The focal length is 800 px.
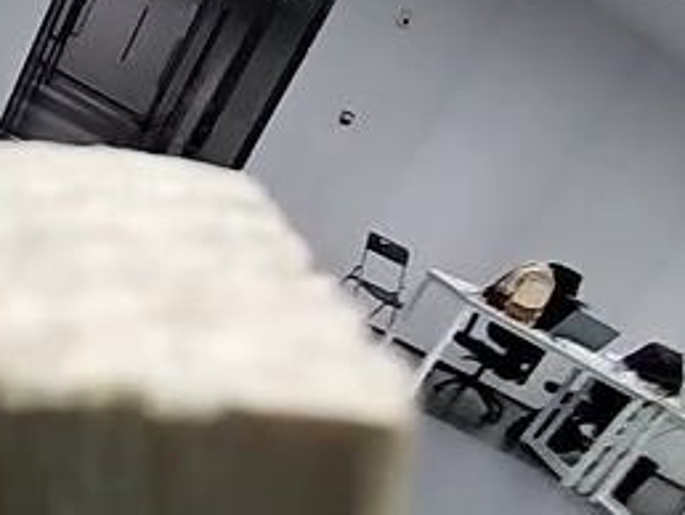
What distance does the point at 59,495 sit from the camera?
3.7 cm

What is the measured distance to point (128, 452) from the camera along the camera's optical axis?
0.037m

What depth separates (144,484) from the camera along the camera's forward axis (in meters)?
0.038

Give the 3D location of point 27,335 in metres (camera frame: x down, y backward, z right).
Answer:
(0.004, -0.040, -0.016)

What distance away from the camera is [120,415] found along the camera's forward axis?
0.037 metres

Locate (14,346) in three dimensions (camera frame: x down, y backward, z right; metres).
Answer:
(0.004, -0.038, -0.017)

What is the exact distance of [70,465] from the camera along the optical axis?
0.121ft

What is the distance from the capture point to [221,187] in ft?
0.226

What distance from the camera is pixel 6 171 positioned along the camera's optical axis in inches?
2.39

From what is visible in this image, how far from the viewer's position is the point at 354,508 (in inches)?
1.60

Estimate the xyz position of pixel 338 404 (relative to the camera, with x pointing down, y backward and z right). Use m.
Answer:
(0.007, -0.040, 0.000)

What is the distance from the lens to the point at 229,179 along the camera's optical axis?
0.072 meters
